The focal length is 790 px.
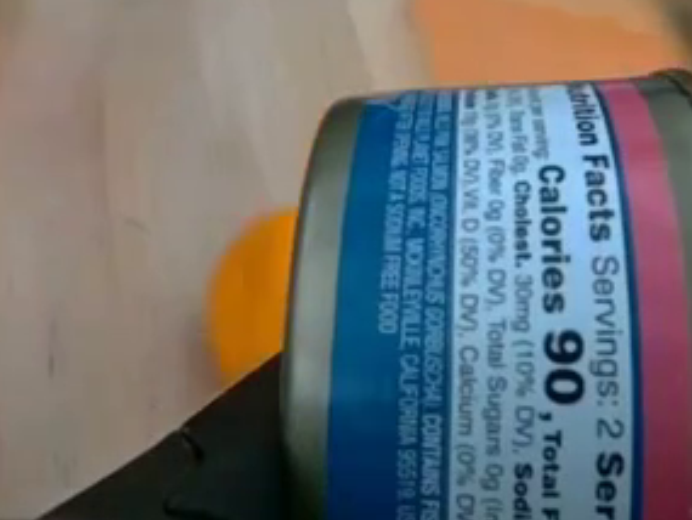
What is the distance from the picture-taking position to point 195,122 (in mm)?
370

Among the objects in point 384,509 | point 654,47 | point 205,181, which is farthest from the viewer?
point 654,47

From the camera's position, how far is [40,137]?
331 millimetres

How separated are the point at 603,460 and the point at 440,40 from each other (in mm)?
447

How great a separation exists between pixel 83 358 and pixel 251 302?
0.242 ft

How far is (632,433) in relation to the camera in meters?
0.068

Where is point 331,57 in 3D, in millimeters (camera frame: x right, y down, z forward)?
(-8, -115, 441)

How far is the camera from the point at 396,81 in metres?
0.454

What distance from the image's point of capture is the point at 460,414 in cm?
7.1

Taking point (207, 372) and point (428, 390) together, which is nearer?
point (428, 390)

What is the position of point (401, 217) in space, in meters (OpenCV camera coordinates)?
(0.006, -0.004, 0.077)

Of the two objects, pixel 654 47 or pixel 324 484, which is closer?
pixel 324 484

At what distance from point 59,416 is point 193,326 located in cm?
6.0

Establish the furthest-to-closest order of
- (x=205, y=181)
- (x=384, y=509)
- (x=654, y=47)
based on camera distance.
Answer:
1. (x=654, y=47)
2. (x=205, y=181)
3. (x=384, y=509)

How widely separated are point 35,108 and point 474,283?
1.010 ft

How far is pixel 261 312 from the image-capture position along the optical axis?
25.2 cm

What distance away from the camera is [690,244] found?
0.071 m

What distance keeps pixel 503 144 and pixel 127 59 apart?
1.080 ft

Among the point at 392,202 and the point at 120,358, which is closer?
the point at 392,202

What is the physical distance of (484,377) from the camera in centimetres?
7.1

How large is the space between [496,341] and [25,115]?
308 mm

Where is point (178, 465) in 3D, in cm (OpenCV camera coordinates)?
(-1.4, 1.8, 6.9)

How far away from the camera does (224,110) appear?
1.256 feet
